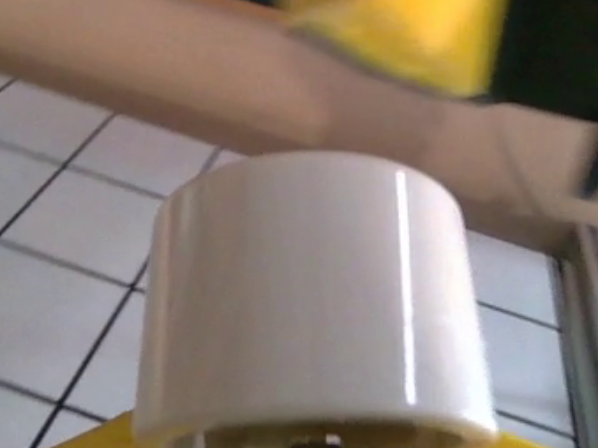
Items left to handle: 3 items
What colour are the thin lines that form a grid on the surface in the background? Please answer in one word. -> Dark
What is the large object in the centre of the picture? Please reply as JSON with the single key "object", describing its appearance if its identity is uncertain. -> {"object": "glossy white cylindrical object"}
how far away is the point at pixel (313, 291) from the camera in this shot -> 6.3 cm
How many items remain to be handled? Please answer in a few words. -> 3 items
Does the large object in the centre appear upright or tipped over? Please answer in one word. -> Upright
